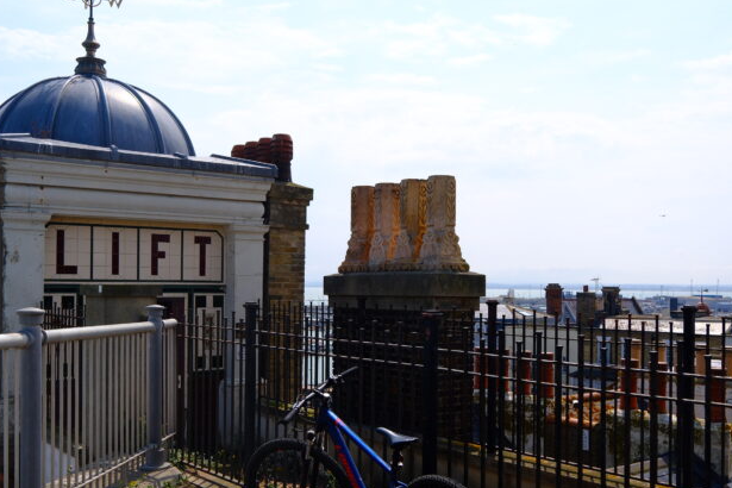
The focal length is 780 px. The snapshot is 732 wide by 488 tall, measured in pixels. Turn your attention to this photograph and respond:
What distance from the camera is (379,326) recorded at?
870 centimetres

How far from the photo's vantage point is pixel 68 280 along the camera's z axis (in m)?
11.1

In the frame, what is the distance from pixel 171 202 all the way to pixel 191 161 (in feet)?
2.30

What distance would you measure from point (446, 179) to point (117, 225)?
5.18 metres

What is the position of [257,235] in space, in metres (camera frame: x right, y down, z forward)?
(-1.77, -0.14, 12.68)

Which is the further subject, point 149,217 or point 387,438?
point 149,217

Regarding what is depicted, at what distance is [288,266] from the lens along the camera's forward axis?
43.3 feet

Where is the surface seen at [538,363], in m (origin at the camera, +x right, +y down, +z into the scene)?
(1.02, 0.71, 4.60)

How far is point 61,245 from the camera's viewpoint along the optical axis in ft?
36.3

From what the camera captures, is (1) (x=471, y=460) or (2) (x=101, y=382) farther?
(1) (x=471, y=460)

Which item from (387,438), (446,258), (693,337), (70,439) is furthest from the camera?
(446,258)

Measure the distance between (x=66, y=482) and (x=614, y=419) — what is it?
4980 mm

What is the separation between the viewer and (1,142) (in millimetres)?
10298

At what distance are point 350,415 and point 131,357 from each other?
293 centimetres

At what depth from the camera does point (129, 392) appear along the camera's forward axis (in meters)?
6.88

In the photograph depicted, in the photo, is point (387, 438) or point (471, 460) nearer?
point (387, 438)

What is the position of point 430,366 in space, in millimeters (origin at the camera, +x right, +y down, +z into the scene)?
(423, 809, 5134)

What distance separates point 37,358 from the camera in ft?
16.5

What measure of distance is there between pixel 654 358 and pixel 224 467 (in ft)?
15.4

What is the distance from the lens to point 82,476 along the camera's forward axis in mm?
5984

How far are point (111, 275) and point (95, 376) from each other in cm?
563

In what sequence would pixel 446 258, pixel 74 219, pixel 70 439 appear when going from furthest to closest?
pixel 74 219 > pixel 446 258 > pixel 70 439

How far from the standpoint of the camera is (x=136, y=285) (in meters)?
11.7
